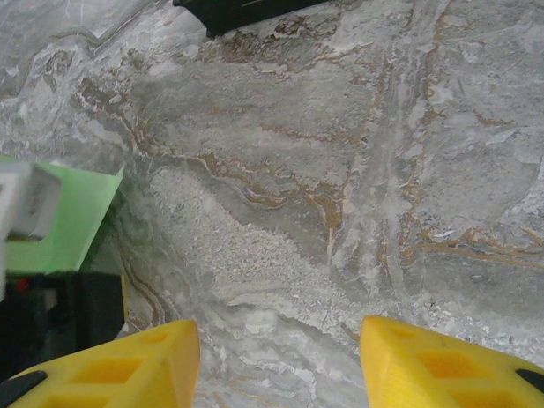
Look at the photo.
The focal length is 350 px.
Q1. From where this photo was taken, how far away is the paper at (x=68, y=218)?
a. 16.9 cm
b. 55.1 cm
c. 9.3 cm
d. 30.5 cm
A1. d. 30.5 cm

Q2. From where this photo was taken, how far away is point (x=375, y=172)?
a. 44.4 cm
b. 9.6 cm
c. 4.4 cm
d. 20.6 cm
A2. d. 20.6 cm

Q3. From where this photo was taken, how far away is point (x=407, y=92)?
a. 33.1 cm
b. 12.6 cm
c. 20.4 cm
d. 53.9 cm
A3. c. 20.4 cm

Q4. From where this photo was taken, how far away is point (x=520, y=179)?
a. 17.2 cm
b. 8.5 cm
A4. a. 17.2 cm

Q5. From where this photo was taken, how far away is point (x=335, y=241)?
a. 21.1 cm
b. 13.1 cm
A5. a. 21.1 cm

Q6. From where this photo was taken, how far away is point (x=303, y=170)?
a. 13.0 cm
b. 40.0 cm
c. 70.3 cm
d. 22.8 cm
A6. d. 22.8 cm

